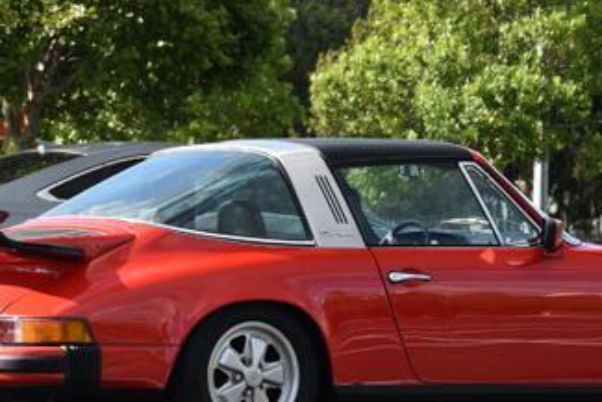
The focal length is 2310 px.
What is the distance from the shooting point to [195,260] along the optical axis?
10.2 meters

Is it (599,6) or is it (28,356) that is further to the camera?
(599,6)

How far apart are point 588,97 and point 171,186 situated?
32.1 m

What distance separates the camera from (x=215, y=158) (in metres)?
10.9

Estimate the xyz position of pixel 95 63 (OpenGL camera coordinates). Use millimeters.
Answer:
(-2358, 1571, -26679)

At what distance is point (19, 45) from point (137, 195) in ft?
50.5

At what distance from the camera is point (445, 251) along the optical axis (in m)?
10.8

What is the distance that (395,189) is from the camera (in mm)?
11031

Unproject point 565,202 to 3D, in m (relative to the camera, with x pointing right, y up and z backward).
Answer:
(8.07, -0.05, -70.27)

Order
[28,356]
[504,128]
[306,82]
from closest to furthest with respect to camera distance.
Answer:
[28,356] < [504,128] < [306,82]

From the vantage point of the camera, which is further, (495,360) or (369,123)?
(369,123)

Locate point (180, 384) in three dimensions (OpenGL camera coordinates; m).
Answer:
(-0.52, -0.80, -10.06)

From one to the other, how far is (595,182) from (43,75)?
1683 inches

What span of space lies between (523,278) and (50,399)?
2401mm

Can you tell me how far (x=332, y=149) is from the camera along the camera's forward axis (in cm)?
1101

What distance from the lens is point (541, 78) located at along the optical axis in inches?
1635

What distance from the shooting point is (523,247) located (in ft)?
36.0

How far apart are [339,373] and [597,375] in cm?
141

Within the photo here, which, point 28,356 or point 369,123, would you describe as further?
point 369,123

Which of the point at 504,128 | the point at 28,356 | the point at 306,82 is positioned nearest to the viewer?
the point at 28,356

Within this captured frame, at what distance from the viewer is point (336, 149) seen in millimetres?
11030

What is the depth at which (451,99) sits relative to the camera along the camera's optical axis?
42.2m

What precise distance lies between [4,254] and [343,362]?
62.7 inches
